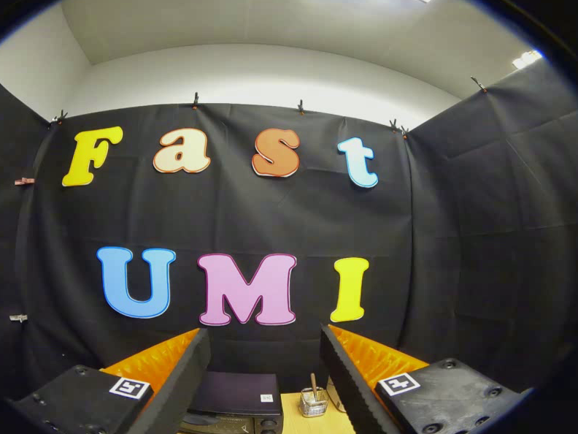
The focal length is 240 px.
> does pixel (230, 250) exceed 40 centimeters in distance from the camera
Yes.
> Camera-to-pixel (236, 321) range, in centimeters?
76.3 centimeters.
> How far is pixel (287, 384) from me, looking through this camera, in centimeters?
73.4 centimeters.
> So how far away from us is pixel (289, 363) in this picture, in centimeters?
76.2 centimeters.
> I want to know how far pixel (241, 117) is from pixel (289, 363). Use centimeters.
118.1 centimeters.
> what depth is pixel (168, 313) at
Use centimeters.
71.4 centimeters.
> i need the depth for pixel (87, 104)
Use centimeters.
95.9 centimeters.
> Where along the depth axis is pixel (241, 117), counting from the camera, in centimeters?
94.6 centimeters.
